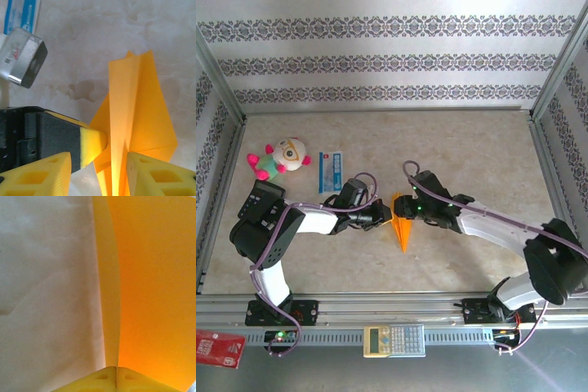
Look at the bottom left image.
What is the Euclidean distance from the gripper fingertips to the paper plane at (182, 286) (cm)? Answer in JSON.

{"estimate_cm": 5.9}

